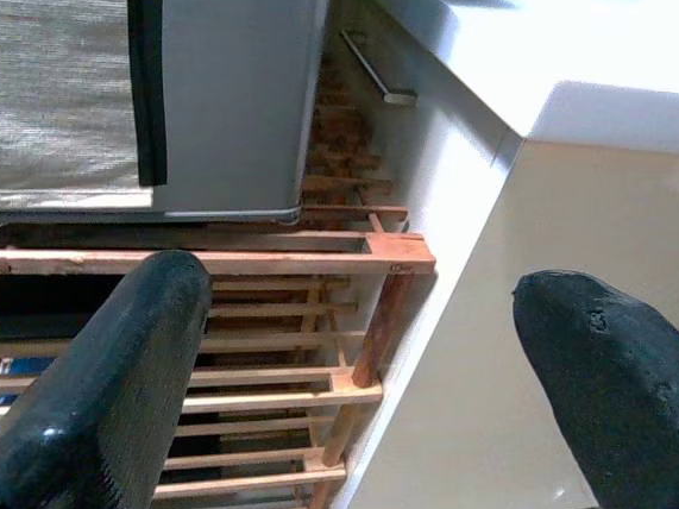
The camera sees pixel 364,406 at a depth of 52.0 cm.
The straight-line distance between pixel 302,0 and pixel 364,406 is 40.2 cm.
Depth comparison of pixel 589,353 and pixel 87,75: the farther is pixel 87,75.
